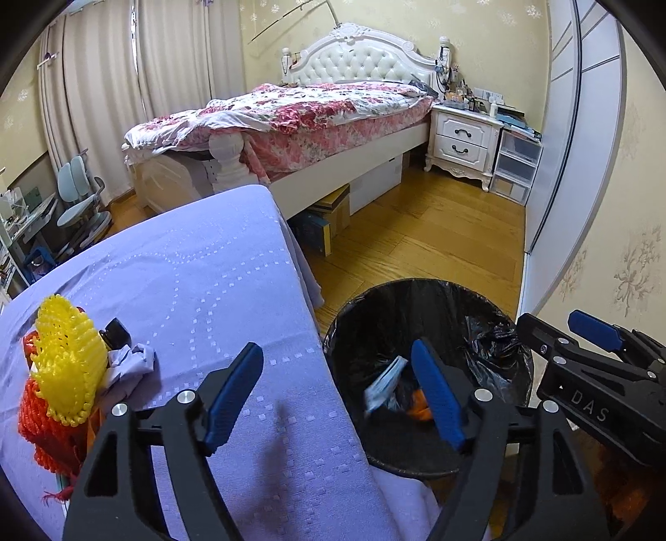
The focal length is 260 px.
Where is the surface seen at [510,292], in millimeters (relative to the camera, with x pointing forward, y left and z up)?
(930, -770, -55)

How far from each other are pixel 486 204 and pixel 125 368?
187.4 centimetres

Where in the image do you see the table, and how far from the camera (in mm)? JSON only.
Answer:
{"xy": [217, 266], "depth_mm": 207}

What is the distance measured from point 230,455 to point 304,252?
3.463 ft

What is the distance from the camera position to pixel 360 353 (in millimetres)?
368

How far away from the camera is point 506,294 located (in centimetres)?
92.1

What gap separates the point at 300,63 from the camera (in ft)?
6.753

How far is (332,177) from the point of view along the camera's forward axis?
1.008m

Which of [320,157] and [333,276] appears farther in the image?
[333,276]

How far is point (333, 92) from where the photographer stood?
1096 mm

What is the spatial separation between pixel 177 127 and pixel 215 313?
34.78 inches

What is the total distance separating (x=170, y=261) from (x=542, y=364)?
67.9 centimetres

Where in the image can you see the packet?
[385,381]

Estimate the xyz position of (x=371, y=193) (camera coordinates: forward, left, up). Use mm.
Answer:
(1390, -209, 493)

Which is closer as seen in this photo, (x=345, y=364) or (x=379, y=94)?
(x=345, y=364)

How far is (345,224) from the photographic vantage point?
49.15 inches

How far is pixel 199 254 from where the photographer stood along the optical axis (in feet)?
0.727

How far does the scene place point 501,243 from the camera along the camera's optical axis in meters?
1.168

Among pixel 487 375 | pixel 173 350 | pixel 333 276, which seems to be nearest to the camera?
pixel 173 350
